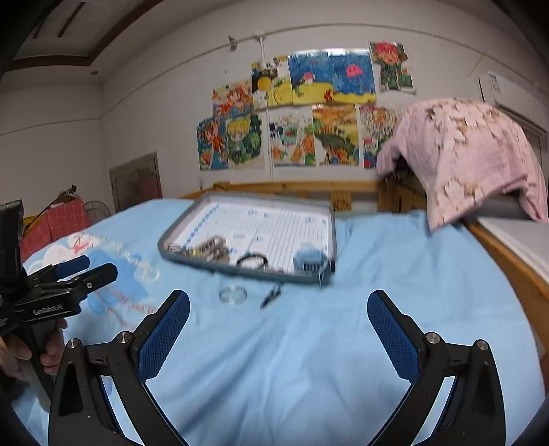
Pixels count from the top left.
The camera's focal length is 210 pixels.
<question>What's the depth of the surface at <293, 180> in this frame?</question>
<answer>about 126.1 centimeters</answer>
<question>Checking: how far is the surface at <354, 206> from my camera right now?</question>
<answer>about 116.1 centimeters</answer>
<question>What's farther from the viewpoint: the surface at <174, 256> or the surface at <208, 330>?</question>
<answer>the surface at <174, 256></answer>
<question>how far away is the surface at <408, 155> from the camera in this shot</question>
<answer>about 51.3 centimeters</answer>
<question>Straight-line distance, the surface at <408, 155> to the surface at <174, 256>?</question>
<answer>about 66.5 centimeters</answer>
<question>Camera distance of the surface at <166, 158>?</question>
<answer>about 152.3 centimeters</answer>
